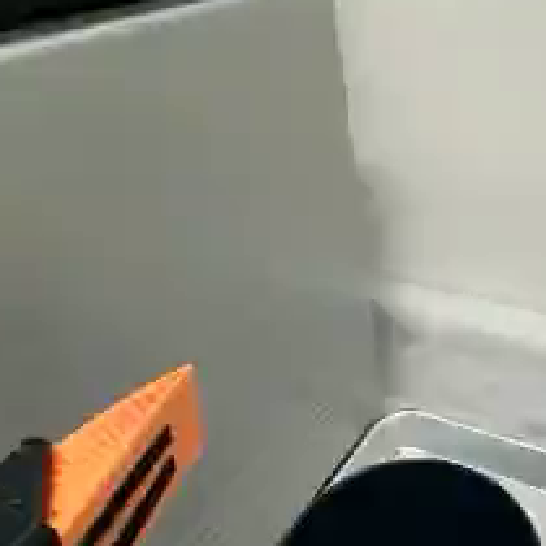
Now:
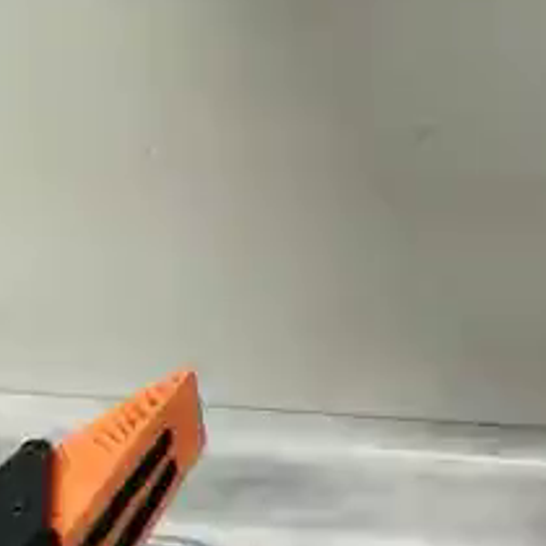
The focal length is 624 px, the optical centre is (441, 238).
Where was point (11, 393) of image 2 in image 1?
[514, 307]
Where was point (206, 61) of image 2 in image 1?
out of view
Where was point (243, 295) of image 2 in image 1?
out of view
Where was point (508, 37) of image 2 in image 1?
out of view
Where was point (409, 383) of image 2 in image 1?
out of view
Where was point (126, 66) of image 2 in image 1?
out of view
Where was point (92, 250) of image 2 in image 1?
out of view
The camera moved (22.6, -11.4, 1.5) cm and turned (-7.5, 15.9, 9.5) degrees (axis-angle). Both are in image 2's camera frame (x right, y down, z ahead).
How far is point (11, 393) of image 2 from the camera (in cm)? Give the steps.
Match in image 1: (514, 307)
Lens distortion: small
Corrected for the turn = (514, 307) rotated by (7.5, -15.9, -9.5) degrees = (344, 226)
Shift in x = 344 − 11 = 333 px
Pixels from centre = 344 − 441 = -97 px
Depth = (focal length × move right − pixels from centre × move ahead) ÷ shift = (624 × 22.6 − (-97) × 1.5) ÷ 333 = (14102.4 − (-145.5)) ÷ 333 = 14247.9 ÷ 333 = 42.8 cm
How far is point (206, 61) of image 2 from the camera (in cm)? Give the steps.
Match in image 1: out of view, so can't triangulate
Depth by eye ≈ 26.7 cm
